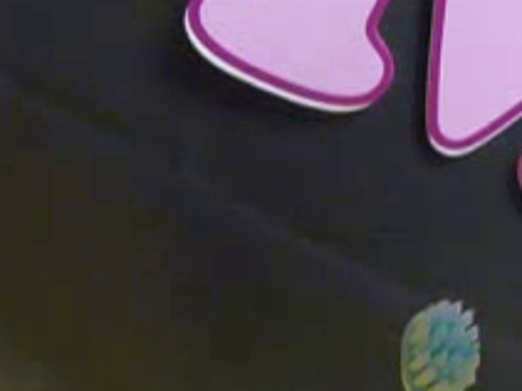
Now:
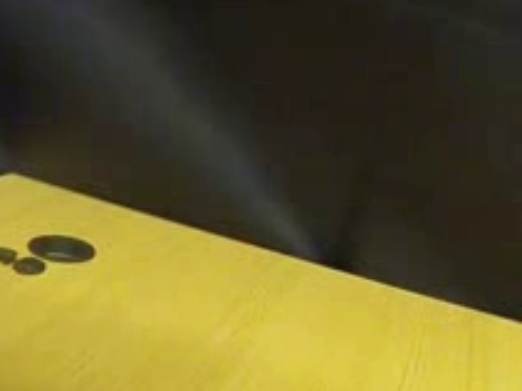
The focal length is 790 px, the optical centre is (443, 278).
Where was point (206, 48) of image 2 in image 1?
out of view
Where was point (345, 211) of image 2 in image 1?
out of view
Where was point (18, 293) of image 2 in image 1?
out of view
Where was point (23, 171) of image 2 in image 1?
out of view
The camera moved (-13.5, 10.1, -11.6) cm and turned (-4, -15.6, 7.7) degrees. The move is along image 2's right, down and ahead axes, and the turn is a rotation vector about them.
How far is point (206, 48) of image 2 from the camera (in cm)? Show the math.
Same point in image 1: out of view, so can't triangulate
Depth by eye ≈ 59.8 cm
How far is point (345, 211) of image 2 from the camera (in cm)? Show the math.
Same point in image 1: out of view, so can't triangulate
Depth by eye ≈ 67.4 cm
